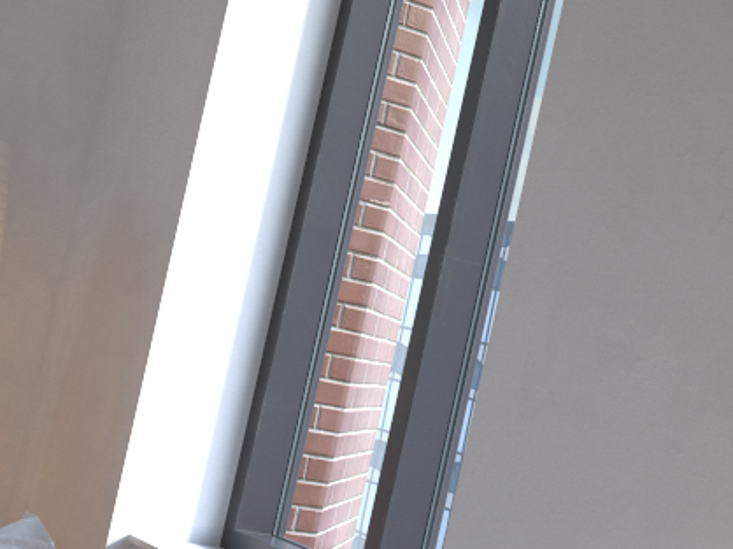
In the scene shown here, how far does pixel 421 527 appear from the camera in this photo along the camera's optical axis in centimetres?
369

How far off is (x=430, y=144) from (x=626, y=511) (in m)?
1.61

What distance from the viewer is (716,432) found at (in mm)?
2484

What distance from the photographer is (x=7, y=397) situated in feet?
14.9

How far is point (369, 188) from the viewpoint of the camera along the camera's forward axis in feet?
13.7

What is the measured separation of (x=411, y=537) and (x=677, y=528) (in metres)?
1.26

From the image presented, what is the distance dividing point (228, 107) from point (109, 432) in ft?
3.00

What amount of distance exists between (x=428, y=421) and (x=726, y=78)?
1326 millimetres

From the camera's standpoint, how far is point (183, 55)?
420 cm

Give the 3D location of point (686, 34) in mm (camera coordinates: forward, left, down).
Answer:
(2721, -542, -409)

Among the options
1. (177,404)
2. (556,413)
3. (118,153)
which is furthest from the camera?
(118,153)

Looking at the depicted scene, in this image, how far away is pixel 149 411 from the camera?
4015 mm

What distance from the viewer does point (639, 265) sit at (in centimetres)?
269

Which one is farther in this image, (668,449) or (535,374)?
(535,374)

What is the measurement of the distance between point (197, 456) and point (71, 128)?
1.12 meters

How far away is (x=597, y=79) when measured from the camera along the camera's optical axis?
2875 mm

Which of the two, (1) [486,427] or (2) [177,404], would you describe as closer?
(1) [486,427]

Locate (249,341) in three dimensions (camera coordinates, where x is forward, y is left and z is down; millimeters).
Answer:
(4175, 315, 180)

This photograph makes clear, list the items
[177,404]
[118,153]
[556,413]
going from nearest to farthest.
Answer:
[556,413]
[177,404]
[118,153]

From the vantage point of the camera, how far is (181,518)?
410 cm

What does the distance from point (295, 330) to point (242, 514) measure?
0.51 meters

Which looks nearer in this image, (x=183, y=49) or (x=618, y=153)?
(x=618, y=153)

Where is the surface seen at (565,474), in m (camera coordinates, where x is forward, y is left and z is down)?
(2.72, -0.34, 0.35)
